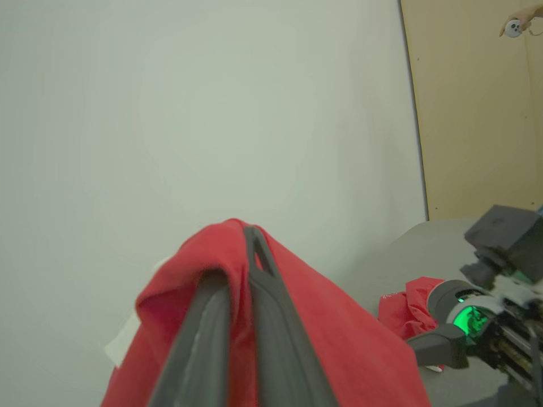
- Estimate the camera's range to pixel (x=263, y=82). Give it in meters.
- 0.692 metres
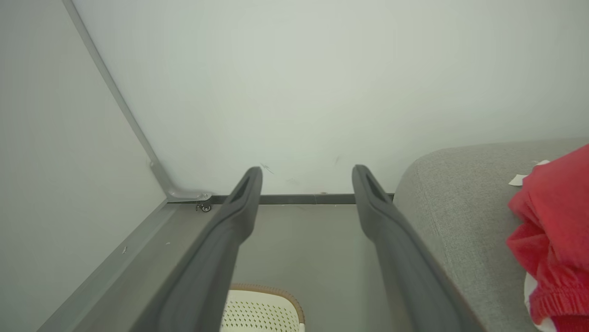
- Estimate the camera's range to pixel (x=470, y=66). Give it in meters.
- 0.533 metres
